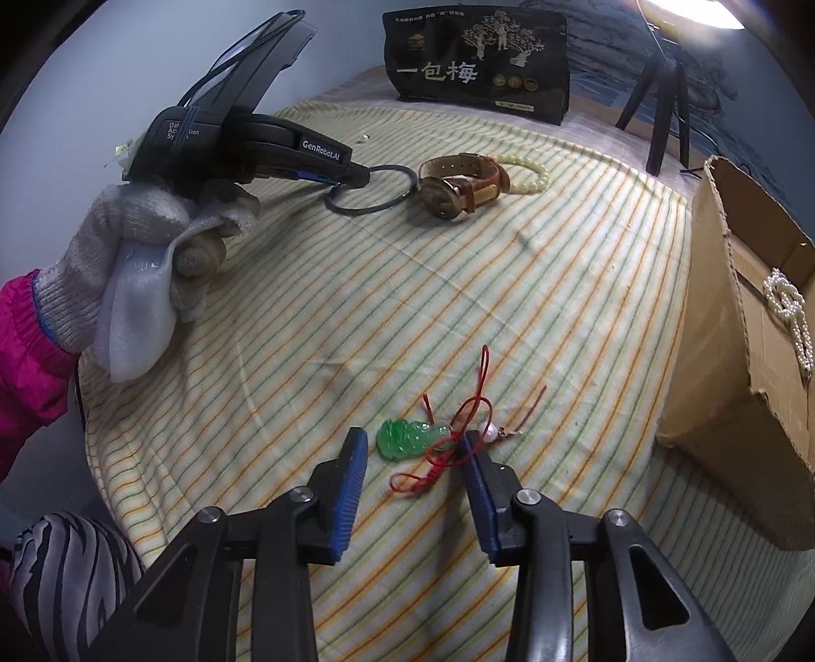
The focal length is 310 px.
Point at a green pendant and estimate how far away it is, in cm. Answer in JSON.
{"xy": [400, 437], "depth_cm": 12.5}
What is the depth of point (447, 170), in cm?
20.2
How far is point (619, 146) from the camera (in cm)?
23.1
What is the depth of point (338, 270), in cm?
17.4
